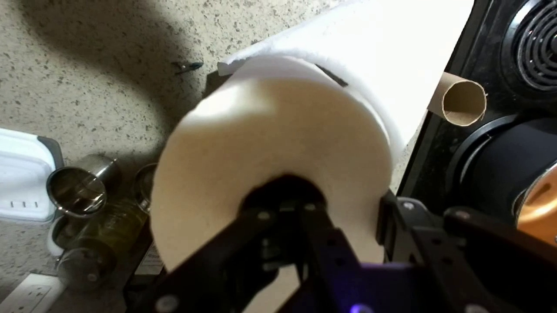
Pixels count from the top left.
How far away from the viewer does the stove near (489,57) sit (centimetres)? 53.0
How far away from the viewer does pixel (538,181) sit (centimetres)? 46.3
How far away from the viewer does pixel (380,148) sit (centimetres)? 13.3
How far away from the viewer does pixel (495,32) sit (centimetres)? 51.5
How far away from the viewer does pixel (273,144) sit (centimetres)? 12.9
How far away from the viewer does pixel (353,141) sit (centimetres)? 13.1
